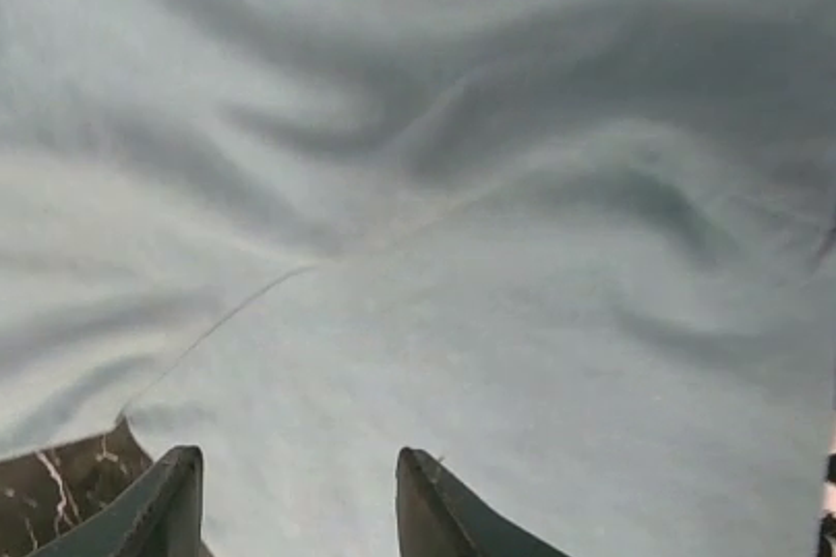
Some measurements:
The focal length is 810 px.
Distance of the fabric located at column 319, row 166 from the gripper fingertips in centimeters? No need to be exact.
11
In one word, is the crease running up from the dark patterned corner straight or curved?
Curved
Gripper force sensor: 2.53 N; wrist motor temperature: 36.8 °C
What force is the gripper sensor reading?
2.53 N
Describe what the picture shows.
A wrinkled pale grey-blue cloth lies over a dark brown surface with light veins, with two dark gripper fingers at the bottom of the view.
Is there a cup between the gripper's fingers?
No, there is no cup between the fingers.
